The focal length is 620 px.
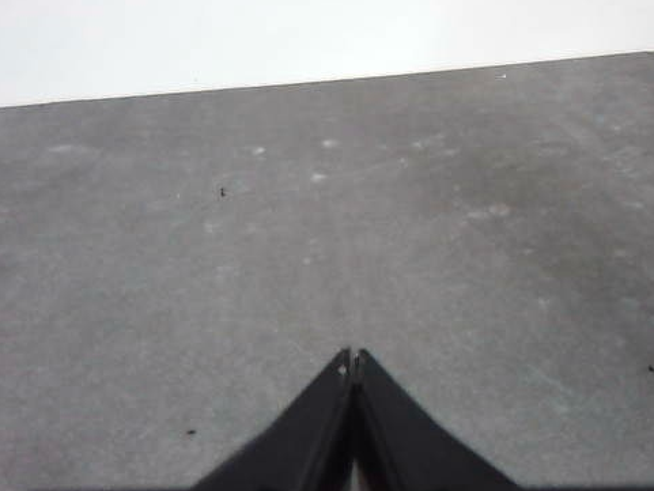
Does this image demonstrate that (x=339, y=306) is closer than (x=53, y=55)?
Yes

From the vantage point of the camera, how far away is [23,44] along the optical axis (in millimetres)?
677

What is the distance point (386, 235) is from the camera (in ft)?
1.364

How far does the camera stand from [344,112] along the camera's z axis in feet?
2.079

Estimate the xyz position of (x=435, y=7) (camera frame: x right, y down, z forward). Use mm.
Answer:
(123, -269, 695)

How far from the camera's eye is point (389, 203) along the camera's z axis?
45.5 centimetres

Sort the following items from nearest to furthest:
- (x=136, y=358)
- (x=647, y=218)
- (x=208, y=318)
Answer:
(x=136, y=358)
(x=208, y=318)
(x=647, y=218)

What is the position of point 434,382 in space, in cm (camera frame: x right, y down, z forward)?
(5.1, 6.6, 29.3)

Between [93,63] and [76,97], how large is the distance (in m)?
0.045

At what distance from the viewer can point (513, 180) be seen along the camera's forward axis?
1.560 ft

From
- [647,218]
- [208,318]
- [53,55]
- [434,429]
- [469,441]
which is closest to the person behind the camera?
[434,429]

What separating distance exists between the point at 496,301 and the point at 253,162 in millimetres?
271

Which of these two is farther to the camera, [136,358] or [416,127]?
[416,127]

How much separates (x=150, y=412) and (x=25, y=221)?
24.6cm

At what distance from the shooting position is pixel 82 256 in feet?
1.373

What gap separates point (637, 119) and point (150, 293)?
0.460m

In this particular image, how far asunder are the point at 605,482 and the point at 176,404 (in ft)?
0.621

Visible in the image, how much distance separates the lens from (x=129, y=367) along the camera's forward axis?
31.9cm

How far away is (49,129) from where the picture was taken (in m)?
0.637

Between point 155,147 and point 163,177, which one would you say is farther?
point 155,147

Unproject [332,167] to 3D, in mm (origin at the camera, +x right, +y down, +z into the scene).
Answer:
(5, -65, 519)

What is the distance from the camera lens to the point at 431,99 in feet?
2.134

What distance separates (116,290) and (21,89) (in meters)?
0.434
